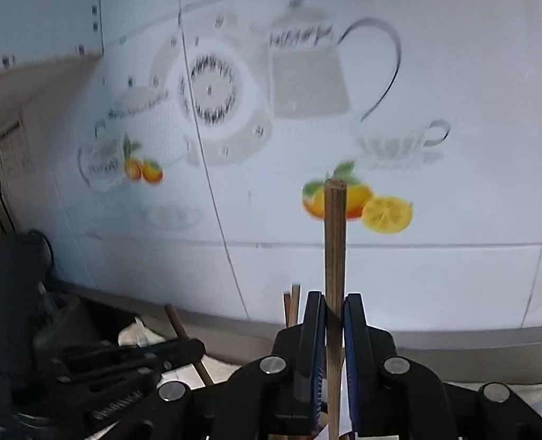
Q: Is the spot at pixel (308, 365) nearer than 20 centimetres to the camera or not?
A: yes
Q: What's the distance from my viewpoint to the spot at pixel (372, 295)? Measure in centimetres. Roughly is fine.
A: about 32 centimetres
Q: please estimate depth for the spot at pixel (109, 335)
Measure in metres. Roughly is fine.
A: about 0.51 metres
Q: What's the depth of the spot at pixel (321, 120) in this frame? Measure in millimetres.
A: about 261 millimetres
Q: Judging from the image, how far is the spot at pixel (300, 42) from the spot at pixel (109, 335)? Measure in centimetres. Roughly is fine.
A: about 55 centimetres
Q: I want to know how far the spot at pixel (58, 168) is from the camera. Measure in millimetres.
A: about 440 millimetres
